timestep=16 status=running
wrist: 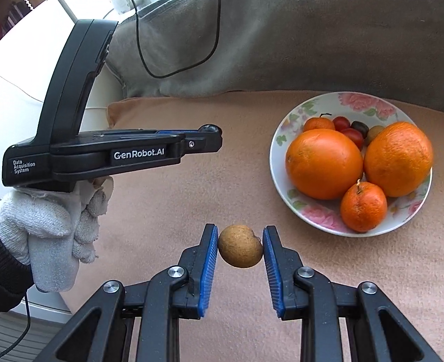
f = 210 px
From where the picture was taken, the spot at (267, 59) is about 223 millimetres away.
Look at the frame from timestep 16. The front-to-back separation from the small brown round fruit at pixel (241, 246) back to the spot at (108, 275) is 153 millimetres.
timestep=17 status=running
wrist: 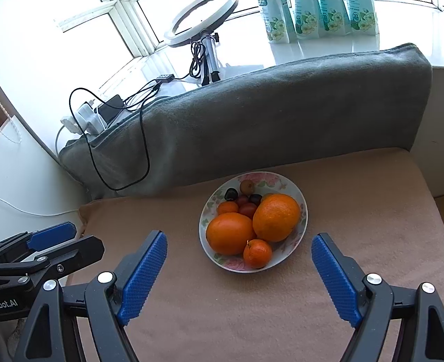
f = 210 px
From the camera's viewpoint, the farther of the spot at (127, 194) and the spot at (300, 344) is the spot at (127, 194).
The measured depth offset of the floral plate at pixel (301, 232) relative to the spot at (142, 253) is 186 millimetres.
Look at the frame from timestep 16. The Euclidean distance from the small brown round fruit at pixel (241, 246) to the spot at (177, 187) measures 194 millimetres.
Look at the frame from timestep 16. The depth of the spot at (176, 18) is 221 millimetres.
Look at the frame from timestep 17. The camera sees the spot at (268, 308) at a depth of 253 millimetres.
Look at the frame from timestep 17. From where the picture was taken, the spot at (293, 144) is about 327 millimetres away.
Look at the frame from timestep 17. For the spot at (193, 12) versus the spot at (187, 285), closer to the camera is the spot at (187, 285).
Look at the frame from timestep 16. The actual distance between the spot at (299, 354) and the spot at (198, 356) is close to 100 millimetres.
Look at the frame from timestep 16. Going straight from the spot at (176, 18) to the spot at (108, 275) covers 369 millimetres.
